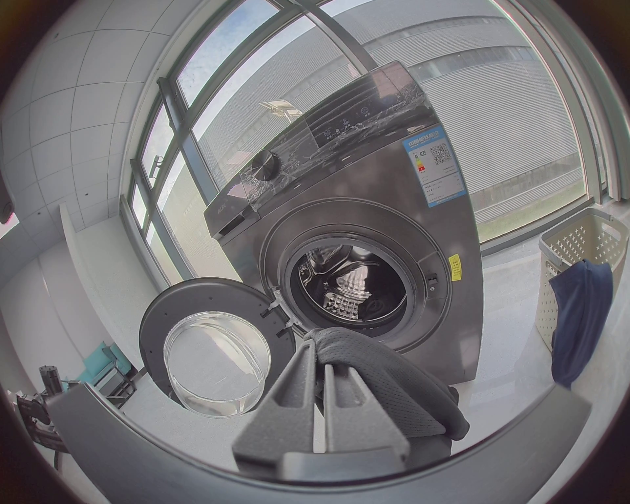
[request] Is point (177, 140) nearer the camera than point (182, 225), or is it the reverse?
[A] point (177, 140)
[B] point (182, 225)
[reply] [A] point (177, 140)
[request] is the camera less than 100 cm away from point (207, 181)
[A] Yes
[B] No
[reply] [B] No
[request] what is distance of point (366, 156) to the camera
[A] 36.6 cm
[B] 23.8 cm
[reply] [B] 23.8 cm
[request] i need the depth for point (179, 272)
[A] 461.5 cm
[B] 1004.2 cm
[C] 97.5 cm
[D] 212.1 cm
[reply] [D] 212.1 cm
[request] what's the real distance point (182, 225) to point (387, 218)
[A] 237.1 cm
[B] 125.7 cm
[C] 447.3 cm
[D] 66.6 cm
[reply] [A] 237.1 cm
